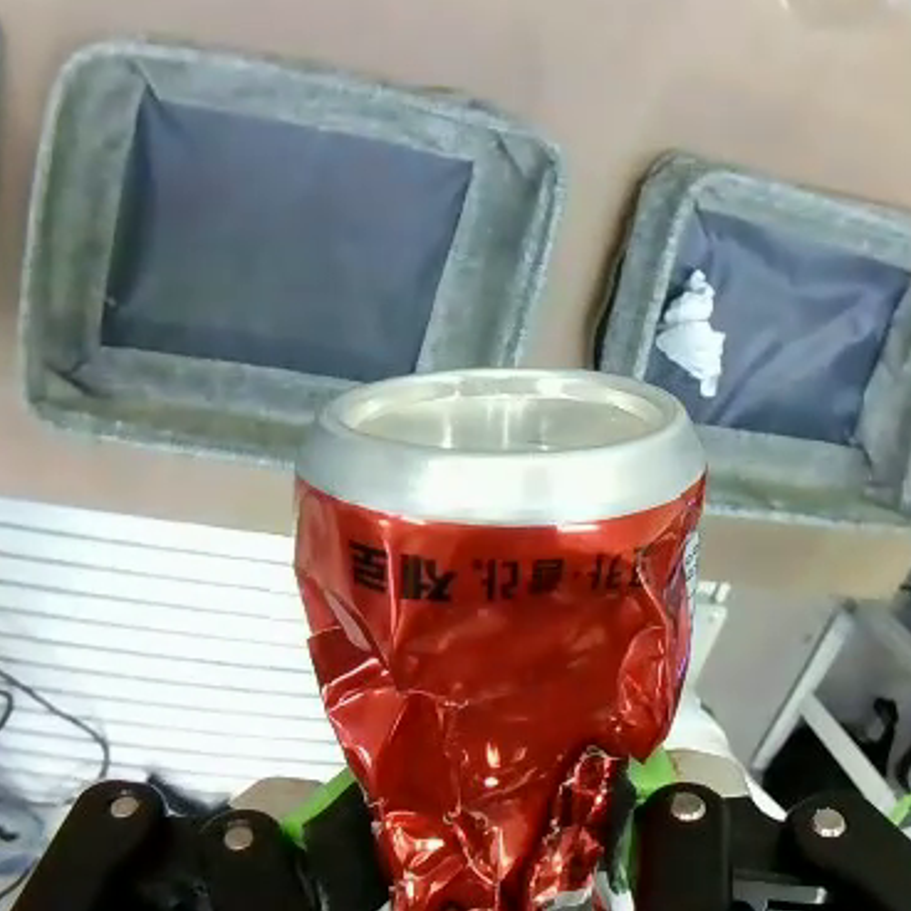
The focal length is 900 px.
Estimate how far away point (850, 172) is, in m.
0.604
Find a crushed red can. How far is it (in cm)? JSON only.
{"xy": [498, 521], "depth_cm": 10.3}
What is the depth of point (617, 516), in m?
0.107
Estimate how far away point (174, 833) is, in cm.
10.5
